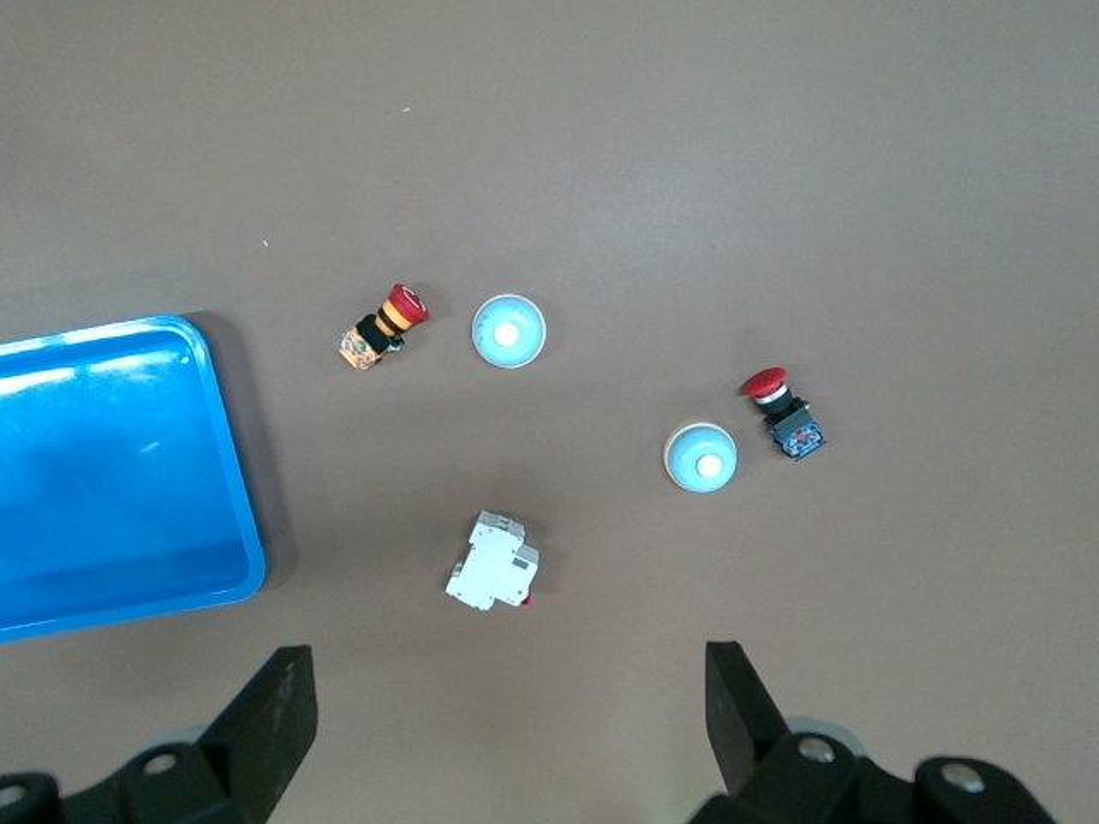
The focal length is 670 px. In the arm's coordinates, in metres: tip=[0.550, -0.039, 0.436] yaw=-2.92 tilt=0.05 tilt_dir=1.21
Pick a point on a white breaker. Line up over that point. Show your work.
White breaker: pixel (498, 570)
Going straight down, the gripper lands at: (550, 402)
Gap right in the image ~ -0.047 m
Gap up in the image ~ -0.146 m
Image right, in the arm's axes = (cos(yaw), sin(yaw)) = (cos(-2.92), sin(-2.92)) = (-0.976, -0.220)
Image up, in the arm's axes = (-sin(yaw), cos(yaw)) = (0.220, -0.976)
Move = gap right * image right + gap up * image up = -0.047 * (-0.976, -0.220) + (-0.146) * (0.220, -0.976) = (0.014, 0.153) m
Goal = tip + move = (0.550, -0.039) + (0.014, 0.153) = (0.564, 0.114) m
Length of the move = sqrt(0.014**2 + 0.153**2) = 0.154 m
Already lined up (within 0.02 m)? 0.154 >= 0.02, so no
